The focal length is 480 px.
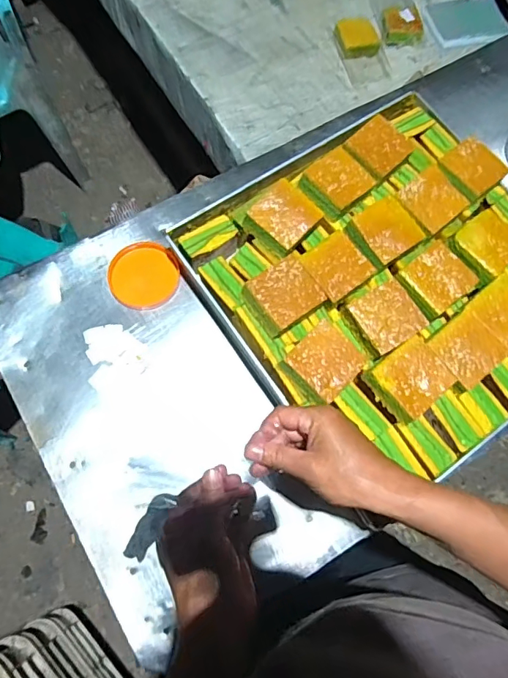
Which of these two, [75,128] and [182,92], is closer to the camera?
[182,92]

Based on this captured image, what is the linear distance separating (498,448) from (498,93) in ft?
3.207

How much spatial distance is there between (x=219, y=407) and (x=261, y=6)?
34.25 inches

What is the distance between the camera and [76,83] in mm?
1773

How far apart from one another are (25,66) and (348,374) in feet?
4.083

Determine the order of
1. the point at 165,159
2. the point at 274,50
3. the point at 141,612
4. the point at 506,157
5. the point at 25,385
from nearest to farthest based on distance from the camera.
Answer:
the point at 141,612
the point at 25,385
the point at 506,157
the point at 274,50
the point at 165,159

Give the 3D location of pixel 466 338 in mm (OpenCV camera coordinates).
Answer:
(251, -1, 569)

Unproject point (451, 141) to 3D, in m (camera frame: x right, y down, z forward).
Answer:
(0.290, -0.290, 0.701)

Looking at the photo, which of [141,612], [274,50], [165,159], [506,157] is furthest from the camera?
[165,159]

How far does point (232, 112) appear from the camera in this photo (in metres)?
0.885

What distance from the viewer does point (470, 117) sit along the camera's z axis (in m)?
0.820

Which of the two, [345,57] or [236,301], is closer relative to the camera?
[236,301]

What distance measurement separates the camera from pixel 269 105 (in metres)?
0.899

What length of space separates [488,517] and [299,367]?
238 mm

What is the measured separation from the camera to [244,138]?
87.2 cm

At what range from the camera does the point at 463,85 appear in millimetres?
835

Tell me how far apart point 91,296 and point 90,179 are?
113.7 centimetres

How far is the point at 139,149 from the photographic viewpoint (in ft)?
5.601

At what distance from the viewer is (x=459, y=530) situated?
38.5cm

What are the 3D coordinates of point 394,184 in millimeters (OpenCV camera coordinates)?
(197, -218, 671)

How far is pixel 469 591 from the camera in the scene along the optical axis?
0.574 metres

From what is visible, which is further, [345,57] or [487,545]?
[345,57]

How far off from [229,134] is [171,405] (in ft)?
1.725
